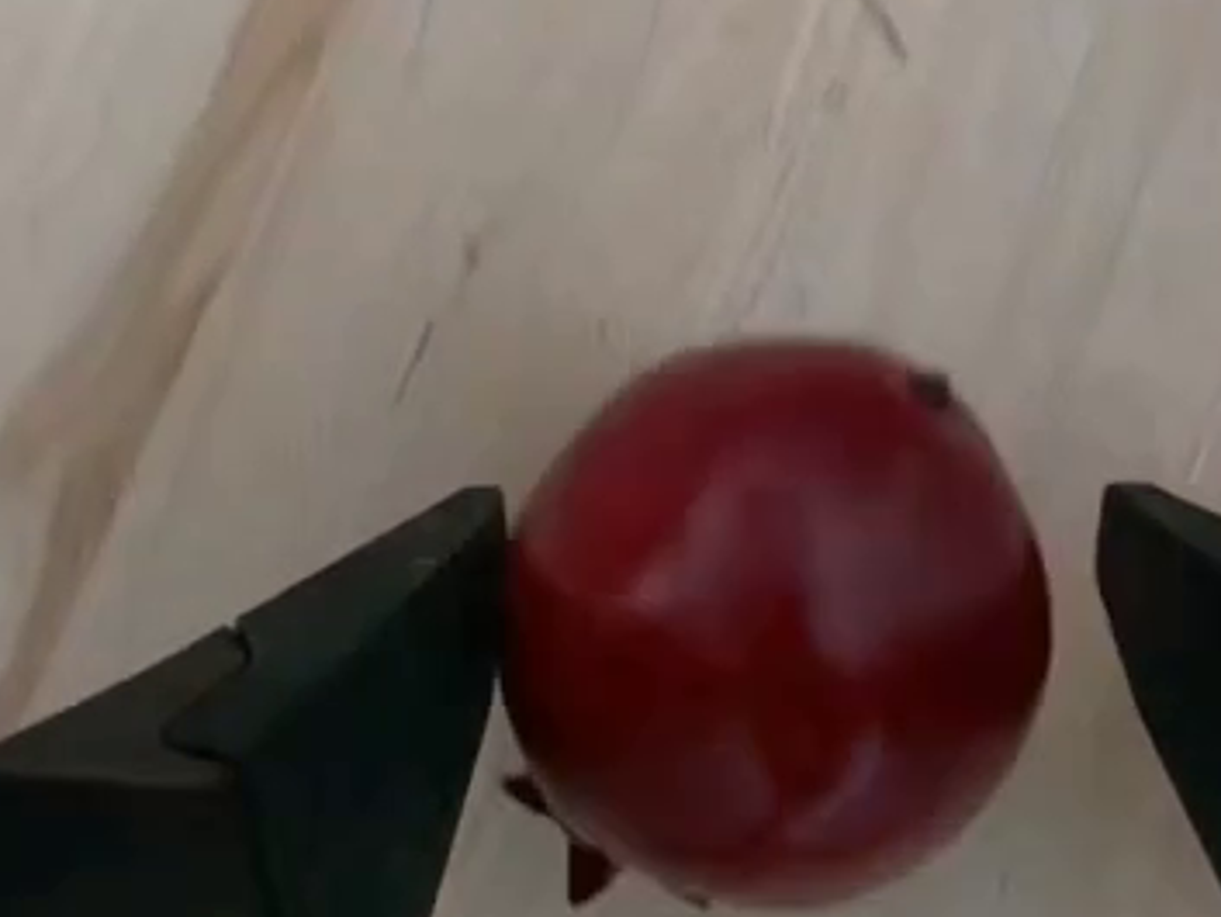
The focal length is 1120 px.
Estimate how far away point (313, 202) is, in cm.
12.5
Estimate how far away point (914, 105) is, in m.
0.136
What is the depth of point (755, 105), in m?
0.133
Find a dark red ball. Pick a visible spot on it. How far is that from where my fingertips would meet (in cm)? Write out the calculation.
Where the fingertips would meet: pixel (800, 526), depth: about 10.9 cm
Dark red ball: pixel (776, 617), depth: about 8.6 cm
Ahead = object depth - fingertip depth = 8.6 - 10.9 = -2.3 cm
Right of the fingertips: about -0.4 cm
Down from the fingertips: about 0.3 cm
Straight-line distance = sqrt(ahead^2 + right^2 + down^2) = sqrt((-2.3)^2 + (-0.4)^2 + 0.3^2) = 2.4 cm
